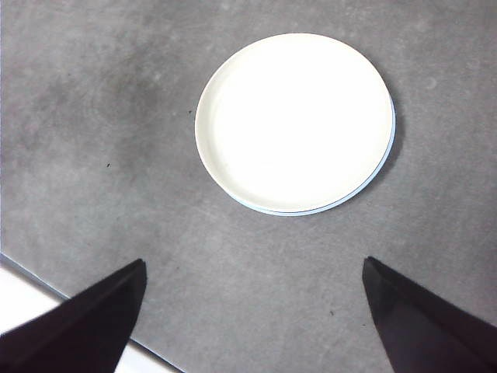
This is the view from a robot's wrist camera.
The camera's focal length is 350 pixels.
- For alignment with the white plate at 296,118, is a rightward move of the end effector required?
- Yep
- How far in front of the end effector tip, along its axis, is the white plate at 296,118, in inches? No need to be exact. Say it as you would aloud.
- Eleven inches
